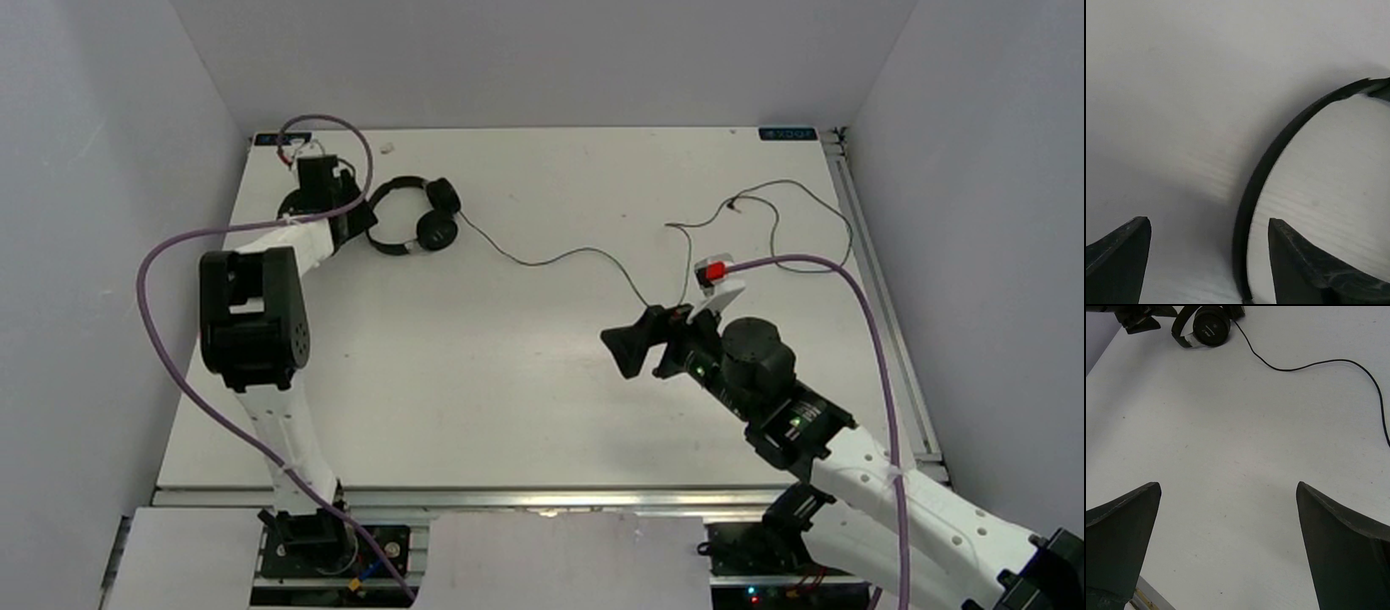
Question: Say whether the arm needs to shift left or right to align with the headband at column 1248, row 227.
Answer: Right.

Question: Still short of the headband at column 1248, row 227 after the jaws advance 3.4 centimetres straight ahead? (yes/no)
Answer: No.

